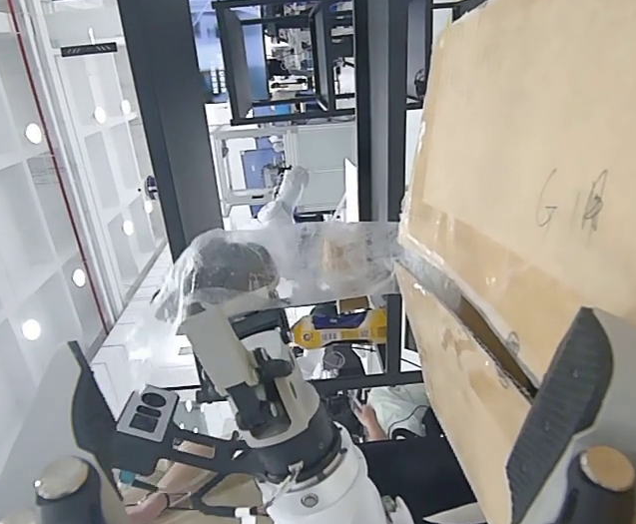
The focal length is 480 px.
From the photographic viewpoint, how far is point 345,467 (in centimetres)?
31.7

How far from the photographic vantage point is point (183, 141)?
77.1 cm

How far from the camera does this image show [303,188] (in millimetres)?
1624

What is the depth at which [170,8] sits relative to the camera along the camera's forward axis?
781 millimetres

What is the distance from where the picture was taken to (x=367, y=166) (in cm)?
99.5
